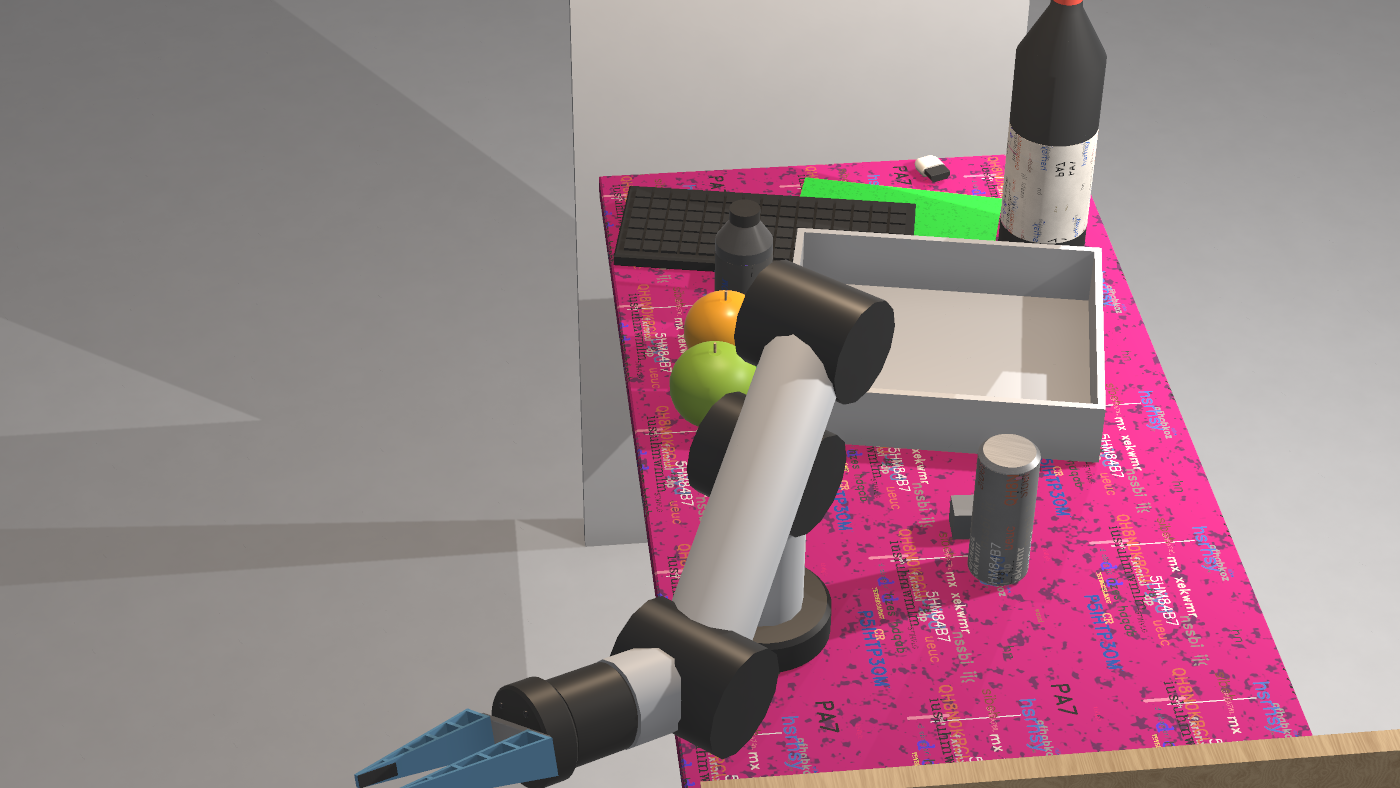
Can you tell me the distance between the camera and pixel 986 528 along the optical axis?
2204mm

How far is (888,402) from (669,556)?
10.06 inches

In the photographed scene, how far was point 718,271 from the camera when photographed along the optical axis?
251.5cm

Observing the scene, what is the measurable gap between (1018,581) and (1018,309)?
401 mm

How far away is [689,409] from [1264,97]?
7.467ft

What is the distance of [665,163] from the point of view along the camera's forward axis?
3091 mm

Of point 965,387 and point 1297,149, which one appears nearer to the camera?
point 965,387

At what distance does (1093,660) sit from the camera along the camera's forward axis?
2170 millimetres

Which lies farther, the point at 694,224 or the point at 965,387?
the point at 694,224

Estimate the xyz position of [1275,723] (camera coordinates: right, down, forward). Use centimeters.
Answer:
(47.2, 27.0, 211.3)

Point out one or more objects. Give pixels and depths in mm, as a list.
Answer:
- plug (932, 168): 2745 mm
- bin (974, 341): 2512 mm

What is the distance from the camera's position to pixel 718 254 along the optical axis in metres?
2.503

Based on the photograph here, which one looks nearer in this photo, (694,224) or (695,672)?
(695,672)

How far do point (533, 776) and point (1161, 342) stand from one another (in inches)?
87.57

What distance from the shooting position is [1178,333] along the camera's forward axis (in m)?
3.839

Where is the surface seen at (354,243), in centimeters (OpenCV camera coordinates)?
(-53.8, -23.4, 401.0)

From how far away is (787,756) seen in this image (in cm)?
208.0

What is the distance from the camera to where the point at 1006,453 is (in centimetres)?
217.4
